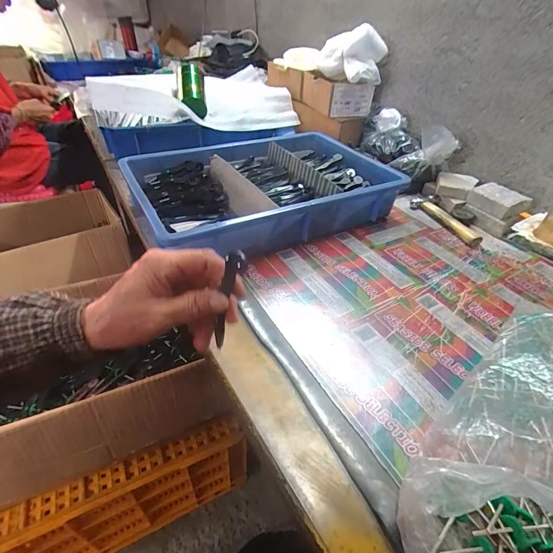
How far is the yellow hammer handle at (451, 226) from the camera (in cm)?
58.6
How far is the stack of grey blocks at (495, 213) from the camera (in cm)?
58.9
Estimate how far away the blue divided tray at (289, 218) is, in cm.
57.9
